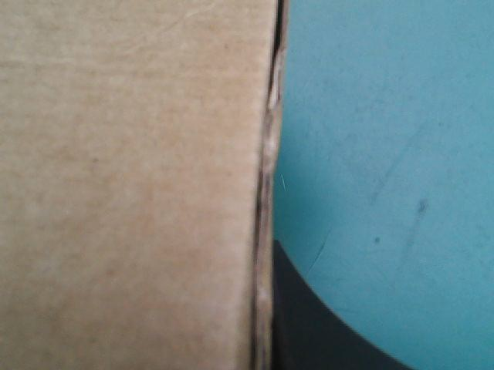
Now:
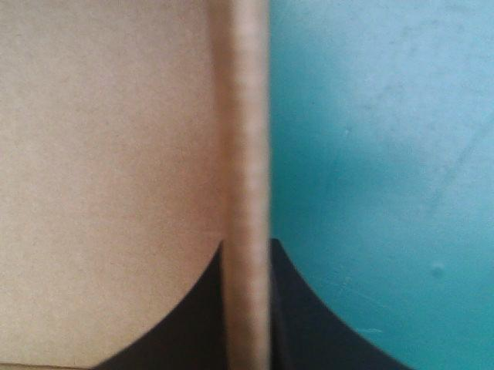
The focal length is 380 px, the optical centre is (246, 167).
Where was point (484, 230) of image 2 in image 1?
[401, 215]
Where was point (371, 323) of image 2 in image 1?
[339, 273]
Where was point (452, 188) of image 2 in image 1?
[383, 189]
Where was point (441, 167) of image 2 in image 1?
[377, 177]
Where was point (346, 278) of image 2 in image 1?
[325, 242]
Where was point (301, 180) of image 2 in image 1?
[303, 180]
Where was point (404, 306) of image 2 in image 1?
[358, 262]
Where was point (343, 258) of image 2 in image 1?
[324, 229]
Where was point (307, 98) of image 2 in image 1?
[309, 135]
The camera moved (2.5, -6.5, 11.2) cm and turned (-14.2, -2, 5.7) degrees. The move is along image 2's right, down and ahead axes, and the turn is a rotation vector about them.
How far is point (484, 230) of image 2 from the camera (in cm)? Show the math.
Match in image 1: (401, 215)
Lens distortion: small
With the camera's turn undone = (401, 215) rotated by (14.2, 2, -5.7) degrees = (417, 104)
Parallax in y = 104 - 230 = -126 px
Pixels from centre = 104 - 167 = -63 px
Depth = (focal length · move down - pixels from centre · move ahead) / parallax = (380 · (-6.5) - (-63) · 11.2) / (-126) = (-2470 - (-705.6)) / (-126) = -1764.4 / (-126) = 14.0 cm
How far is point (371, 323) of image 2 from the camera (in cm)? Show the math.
Match in image 1: (339, 273)
Lens distortion: small
With the camera's turn undone = (339, 273) rotated by (14.2, 2, -5.7) degrees = (355, 167)
Parallax in y = 167 - 323 = -156 px
Pixels from centre = 167 - 167 = 0 px
Depth = (focal length · move down - pixels from centre · move ahead) / parallax = (380 · (-6.5) - 0 · 11.2) / (-156) = (-2470 - 0) / (-156) = -2470 / (-156) = 15.8 cm
